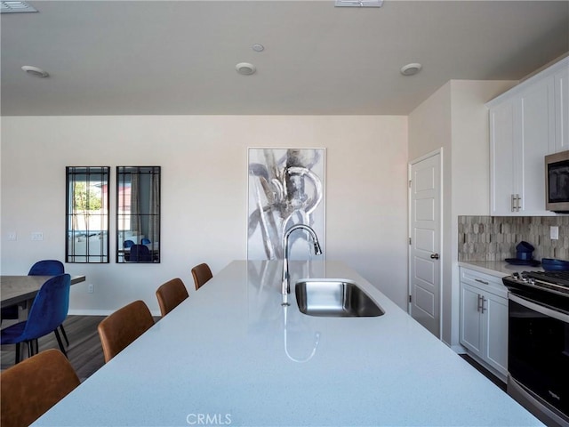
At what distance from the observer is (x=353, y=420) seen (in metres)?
0.55

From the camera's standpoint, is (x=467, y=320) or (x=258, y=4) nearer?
(x=258, y=4)

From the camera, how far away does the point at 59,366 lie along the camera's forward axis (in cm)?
82

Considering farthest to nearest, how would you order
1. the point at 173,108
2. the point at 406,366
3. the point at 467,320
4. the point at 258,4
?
the point at 173,108 → the point at 467,320 → the point at 258,4 → the point at 406,366

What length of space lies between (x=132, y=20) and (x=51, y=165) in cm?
289

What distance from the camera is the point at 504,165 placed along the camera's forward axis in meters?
2.48

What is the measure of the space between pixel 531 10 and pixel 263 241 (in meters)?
3.15

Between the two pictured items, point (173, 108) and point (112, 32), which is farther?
point (173, 108)

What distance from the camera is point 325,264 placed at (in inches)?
94.0

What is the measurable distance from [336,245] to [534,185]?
207cm

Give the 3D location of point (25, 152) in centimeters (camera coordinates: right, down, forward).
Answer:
(-358, -84, 373)

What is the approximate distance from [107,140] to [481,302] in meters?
4.69

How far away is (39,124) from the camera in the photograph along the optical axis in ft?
12.2

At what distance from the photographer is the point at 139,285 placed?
3.67 meters

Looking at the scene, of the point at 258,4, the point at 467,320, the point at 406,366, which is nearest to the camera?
the point at 406,366

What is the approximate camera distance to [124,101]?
3.25 m

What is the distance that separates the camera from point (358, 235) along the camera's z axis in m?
3.63

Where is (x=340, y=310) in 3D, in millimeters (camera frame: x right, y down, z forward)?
(366, 631, 1748)

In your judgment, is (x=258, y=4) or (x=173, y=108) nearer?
(x=258, y=4)

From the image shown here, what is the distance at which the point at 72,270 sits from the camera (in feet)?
12.1

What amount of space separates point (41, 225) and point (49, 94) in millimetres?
1774

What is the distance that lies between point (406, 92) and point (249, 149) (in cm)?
200

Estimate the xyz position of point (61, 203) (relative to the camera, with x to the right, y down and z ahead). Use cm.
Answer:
(-307, -14, 371)
